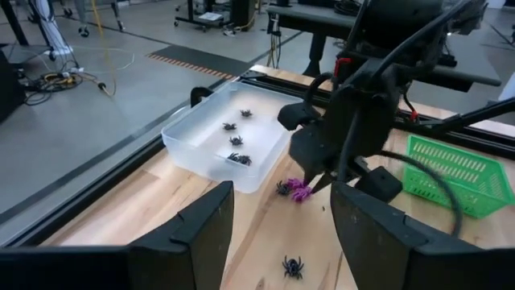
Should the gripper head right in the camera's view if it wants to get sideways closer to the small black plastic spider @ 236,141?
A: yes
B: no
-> B
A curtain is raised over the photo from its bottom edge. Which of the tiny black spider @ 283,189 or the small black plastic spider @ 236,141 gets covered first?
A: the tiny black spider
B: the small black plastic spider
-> A
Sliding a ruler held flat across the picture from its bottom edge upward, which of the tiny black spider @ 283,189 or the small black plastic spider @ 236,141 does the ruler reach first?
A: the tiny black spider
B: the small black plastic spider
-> A
